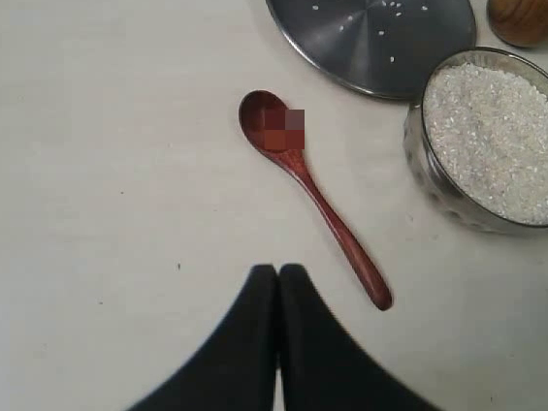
sensor-to-pixel 524,225 distance (centimeters): 30.8
depth at pixel 541,92 (centimeters): 36.8
distance camera to pixel 128,61 (centimeters): 34.5
relative depth pixel 396,7 wrt pixel 150,99 (centimeters): 9.2
depth to pixel 469,160 (centimeters): 32.5
lens-to-pixel 438,382 distance (centimeters): 32.7
distance from pixel 524,225 to pixel 438,382 (centimeters): 11.7
